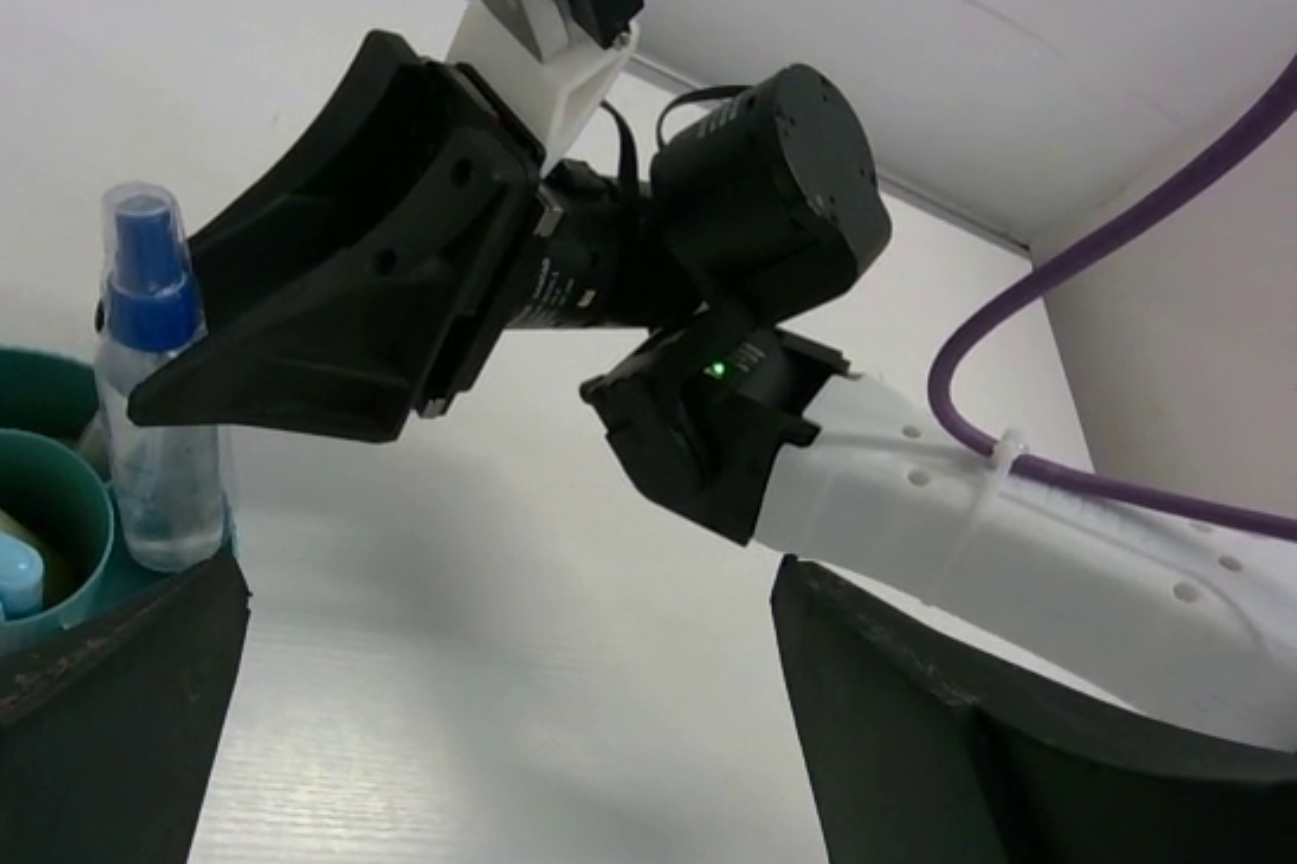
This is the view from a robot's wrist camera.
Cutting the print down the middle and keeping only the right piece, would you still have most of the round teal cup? No
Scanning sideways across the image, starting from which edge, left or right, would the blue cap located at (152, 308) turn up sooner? Left
